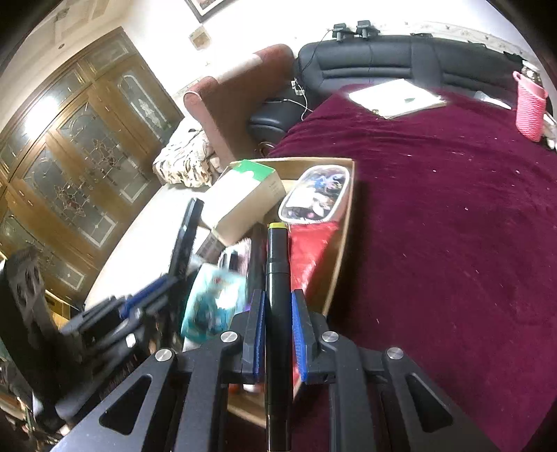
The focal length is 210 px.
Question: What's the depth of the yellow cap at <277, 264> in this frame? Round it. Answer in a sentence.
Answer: The yellow cap at <277, 264> lies at roughly 5 inches from the camera.

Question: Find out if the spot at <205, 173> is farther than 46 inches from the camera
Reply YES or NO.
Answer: YES

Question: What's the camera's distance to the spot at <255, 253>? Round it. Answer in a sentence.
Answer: From the lens, the spot at <255, 253> is about 8 inches away.

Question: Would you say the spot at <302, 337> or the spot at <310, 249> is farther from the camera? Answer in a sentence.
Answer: From the camera's viewpoint, the farther of the spot at <302, 337> and the spot at <310, 249> is the spot at <310, 249>.

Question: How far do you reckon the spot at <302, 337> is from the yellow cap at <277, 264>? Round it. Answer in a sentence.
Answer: The spot at <302, 337> and the yellow cap at <277, 264> are 2 inches apart.

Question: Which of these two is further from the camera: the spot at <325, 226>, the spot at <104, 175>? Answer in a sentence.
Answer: In terms of distance to the camera, between the spot at <325, 226> and the spot at <104, 175> the larger belongs to the spot at <104, 175>.

